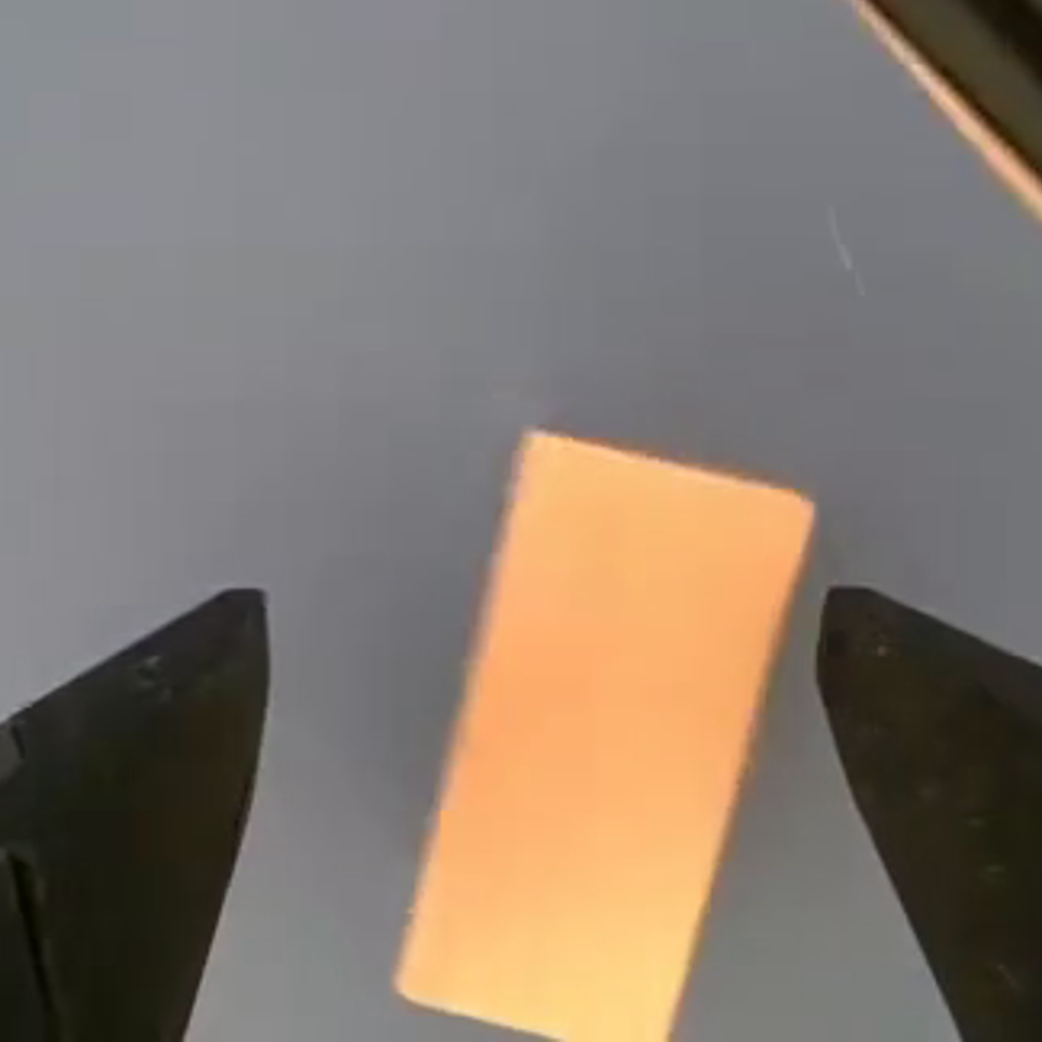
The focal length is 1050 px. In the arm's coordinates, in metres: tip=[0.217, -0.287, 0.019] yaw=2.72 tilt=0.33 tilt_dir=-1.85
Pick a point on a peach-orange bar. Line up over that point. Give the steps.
Peach-orange bar: pixel (651, 548)
Where the gripper would land: (542, 640)
Gap right in the picture ≈ 0.012 m
Gap up in the picture ≈ 0.010 m
Picture right, in the arm's axes = (cos(yaw), sin(yaw)) = (cos(2.72), sin(2.72)) = (-0.912, 0.409)
Picture up, in the arm's axes = (-sin(yaw), cos(yaw)) = (-0.409, -0.912)
Move = gap right × picture right + gap up × picture up = 0.012 × (-0.912, 0.409) + 0.010 × (-0.409, -0.912) = (-0.015, -0.004) m
New position = tip + move = (0.217, -0.287) + (-0.015, -0.004) = (0.202, -0.291) m
Length of the move = √((-0.015)² + (-0.004)²) = 0.016 m
Lined up to begin with (within 0.02 m)? 0.016 < 0.02, so yes
